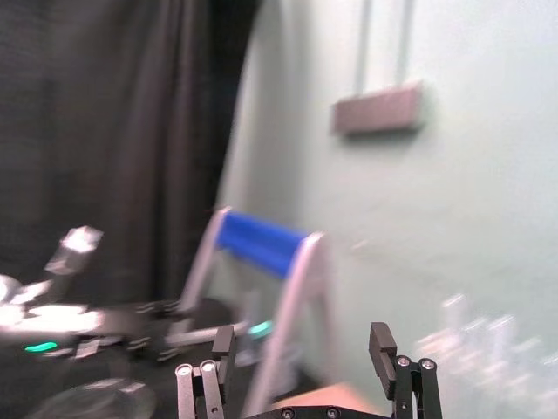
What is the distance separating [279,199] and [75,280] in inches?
31.50

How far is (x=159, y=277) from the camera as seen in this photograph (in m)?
1.14

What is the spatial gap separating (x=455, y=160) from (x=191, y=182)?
28.02 inches

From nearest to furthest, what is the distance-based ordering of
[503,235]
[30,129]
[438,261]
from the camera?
1. [503,235]
2. [438,261]
3. [30,129]

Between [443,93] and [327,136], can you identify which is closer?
[443,93]

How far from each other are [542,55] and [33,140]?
1361mm

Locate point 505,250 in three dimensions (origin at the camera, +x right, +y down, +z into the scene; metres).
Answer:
(0.396, 0.064, 0.604)

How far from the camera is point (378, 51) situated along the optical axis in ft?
2.80

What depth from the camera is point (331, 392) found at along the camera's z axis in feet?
1.58

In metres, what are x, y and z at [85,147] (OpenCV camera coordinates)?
(-0.674, -0.233, 1.169)

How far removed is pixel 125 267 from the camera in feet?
3.98

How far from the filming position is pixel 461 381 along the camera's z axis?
354 mm

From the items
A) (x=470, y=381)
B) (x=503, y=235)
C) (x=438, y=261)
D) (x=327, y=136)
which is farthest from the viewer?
(x=327, y=136)

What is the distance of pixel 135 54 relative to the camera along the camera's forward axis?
118.1cm

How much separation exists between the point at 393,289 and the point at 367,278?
82 millimetres

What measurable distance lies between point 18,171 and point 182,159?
1.879 ft

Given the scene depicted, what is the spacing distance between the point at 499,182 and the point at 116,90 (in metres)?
1.18

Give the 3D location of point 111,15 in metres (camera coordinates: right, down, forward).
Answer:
(-0.573, -0.669, 1.138)

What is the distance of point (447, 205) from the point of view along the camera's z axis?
69.6 centimetres

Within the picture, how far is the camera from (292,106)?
3.798 ft

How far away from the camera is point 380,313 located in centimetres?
83.1

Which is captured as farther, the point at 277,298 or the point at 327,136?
the point at 277,298

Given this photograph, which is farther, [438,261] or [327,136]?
[327,136]
